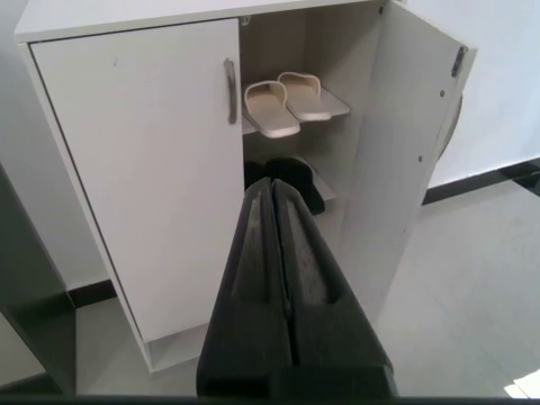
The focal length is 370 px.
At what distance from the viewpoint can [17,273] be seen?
0.611 m

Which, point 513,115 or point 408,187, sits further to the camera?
point 513,115

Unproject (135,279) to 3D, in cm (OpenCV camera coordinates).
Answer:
(-23.0, 13.2, 60.6)

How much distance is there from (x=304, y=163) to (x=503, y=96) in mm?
709

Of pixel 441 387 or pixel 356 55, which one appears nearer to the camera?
pixel 356 55

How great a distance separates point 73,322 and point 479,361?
0.972 m

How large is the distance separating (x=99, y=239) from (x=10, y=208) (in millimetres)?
262

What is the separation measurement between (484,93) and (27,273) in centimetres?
120.6

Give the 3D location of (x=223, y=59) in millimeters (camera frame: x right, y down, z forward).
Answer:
(-58, -176, 448)

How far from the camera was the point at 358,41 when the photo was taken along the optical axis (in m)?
0.588

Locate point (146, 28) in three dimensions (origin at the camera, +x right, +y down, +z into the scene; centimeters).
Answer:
(-13.6, -19.2, 39.5)

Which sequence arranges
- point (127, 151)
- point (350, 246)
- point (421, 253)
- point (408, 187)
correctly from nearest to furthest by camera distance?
point (127, 151)
point (408, 187)
point (350, 246)
point (421, 253)

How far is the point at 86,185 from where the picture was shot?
469 mm

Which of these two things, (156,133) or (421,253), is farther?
(421,253)

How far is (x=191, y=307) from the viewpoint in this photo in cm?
70.5

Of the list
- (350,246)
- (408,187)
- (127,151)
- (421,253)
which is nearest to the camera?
(127,151)

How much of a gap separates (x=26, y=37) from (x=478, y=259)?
1.152 meters

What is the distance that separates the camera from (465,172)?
126.7 centimetres

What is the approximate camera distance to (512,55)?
100.3 cm

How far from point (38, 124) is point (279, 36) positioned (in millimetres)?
483

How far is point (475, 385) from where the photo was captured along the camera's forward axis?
829mm

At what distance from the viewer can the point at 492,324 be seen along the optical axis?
93.6 centimetres

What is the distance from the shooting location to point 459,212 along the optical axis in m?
1.190
